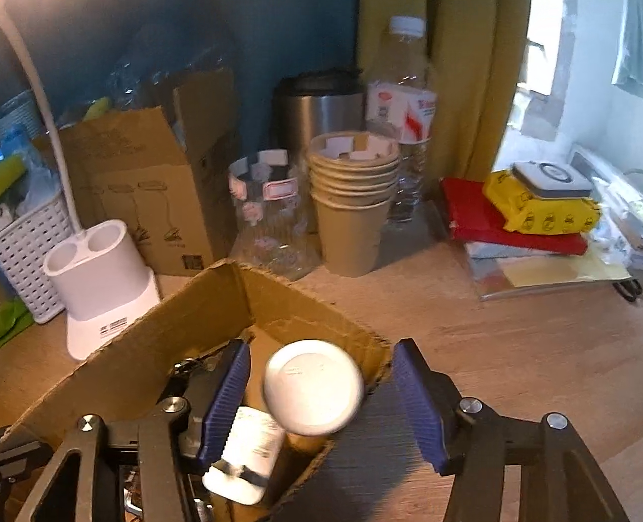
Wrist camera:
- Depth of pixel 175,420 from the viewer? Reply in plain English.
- The camera sees pixel 175,420 at a depth of 67 millimetres.
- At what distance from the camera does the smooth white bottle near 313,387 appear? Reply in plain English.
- The range from the camera to the smooth white bottle near 313,387 is 115 millimetres.
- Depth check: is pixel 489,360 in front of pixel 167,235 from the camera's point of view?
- Yep.
